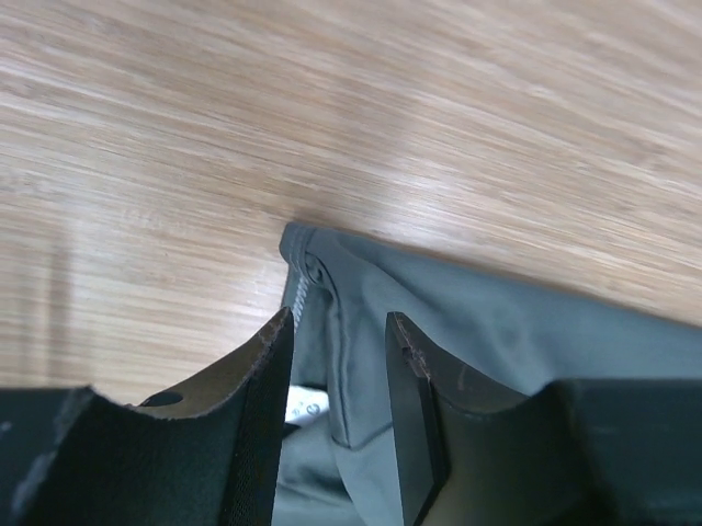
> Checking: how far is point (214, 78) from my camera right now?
15.6cm
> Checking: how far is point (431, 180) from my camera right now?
18.6cm
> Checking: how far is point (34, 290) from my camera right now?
17.4cm
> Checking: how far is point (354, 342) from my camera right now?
20.2cm
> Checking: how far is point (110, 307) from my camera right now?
18.2cm
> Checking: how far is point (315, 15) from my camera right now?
15.4cm
